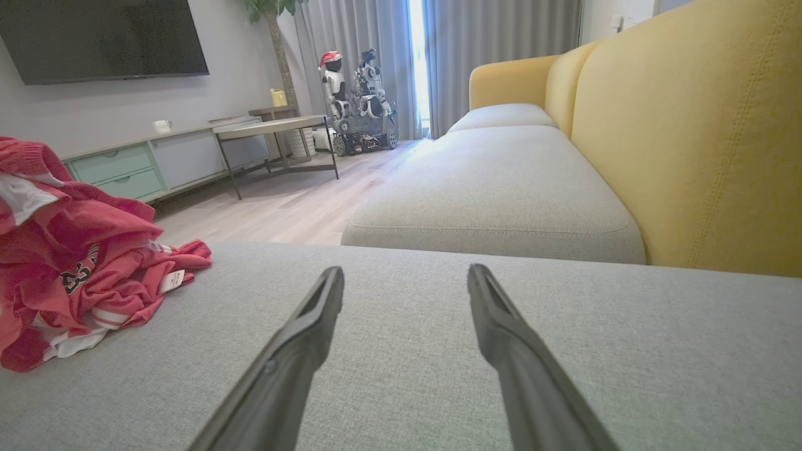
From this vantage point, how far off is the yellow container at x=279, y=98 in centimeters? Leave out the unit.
296.6
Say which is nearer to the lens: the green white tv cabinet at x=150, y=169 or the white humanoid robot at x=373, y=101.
green white tv cabinet
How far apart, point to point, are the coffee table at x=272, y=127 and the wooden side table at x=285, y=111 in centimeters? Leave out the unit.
112.9
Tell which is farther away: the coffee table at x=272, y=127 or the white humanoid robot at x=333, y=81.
white humanoid robot
